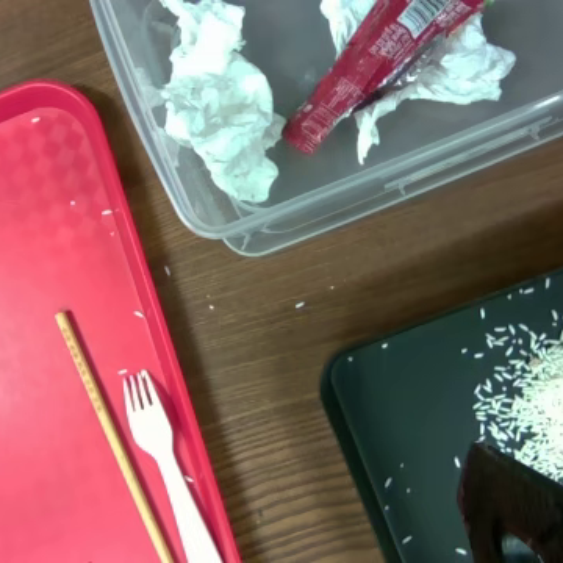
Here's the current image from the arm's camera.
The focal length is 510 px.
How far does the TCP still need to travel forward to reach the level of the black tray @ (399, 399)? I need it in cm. About 18.4 centimetres
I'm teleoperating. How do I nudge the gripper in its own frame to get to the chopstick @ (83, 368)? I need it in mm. 91 millimetres to the left / 125 millimetres down / 214 millimetres forward
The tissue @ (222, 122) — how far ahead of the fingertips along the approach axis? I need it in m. About 0.233 metres
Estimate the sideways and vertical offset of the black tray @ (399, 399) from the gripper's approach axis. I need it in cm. 11.3 centimetres to the right / 12.7 centimetres down
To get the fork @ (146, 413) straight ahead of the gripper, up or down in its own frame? Down
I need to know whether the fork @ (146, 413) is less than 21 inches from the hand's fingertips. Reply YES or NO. YES
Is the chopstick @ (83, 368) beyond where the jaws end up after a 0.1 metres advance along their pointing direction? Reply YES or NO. YES
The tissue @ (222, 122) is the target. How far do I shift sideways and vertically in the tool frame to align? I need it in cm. 0.2 centimetres to the right / 3.2 centimetres up
